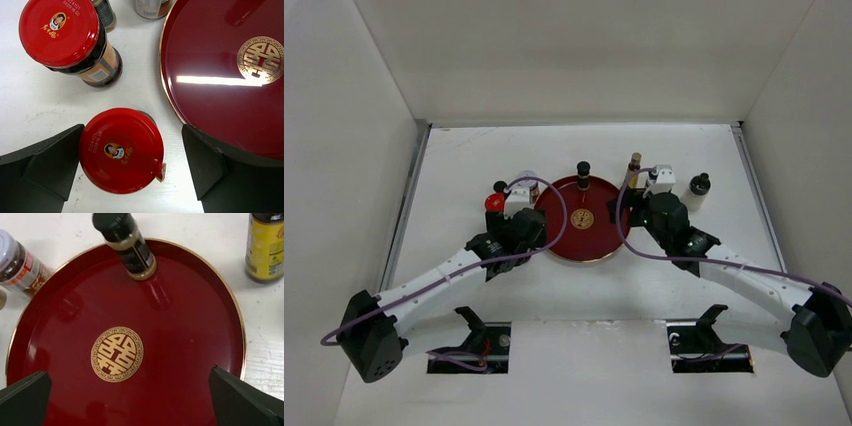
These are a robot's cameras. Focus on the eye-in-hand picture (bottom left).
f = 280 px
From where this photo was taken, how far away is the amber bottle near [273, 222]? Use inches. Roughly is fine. 9
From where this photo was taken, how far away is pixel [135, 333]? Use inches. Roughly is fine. 14
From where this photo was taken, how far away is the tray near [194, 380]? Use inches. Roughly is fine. 12
